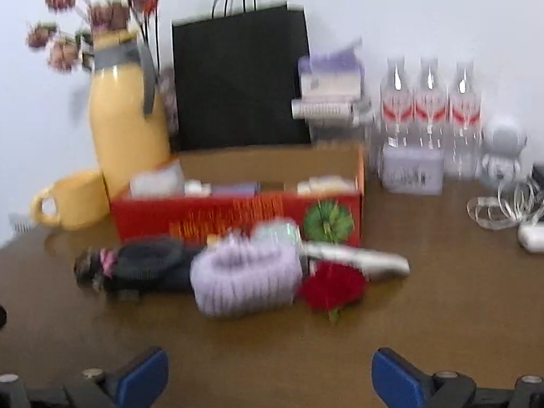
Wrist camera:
Pushing the fluffy lilac scrunchie in a straight line until it touches the yellow mug: which way does the fluffy lilac scrunchie travel in the camera's view, left or right? Answer in JSON. Answer: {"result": "left"}
In a y-up frame laid over the photo, is the y component of the offset vector from the yellow mug toward the fluffy lilac scrunchie negative or positive? Answer in JSON. Answer: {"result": "negative"}
In the horizontal range covered by the fluffy lilac scrunchie and the yellow mug, is the fluffy lilac scrunchie at the right or left end? Answer in JSON. Answer: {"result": "right"}
If the photo were a map with north at the top, would the fluffy lilac scrunchie be north of the yellow mug? Answer in JSON. Answer: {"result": "no"}
Towing the yellow mug and the fluffy lilac scrunchie away from the lens together, is the yellow mug the trailing one? Answer in JSON. Answer: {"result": "no"}
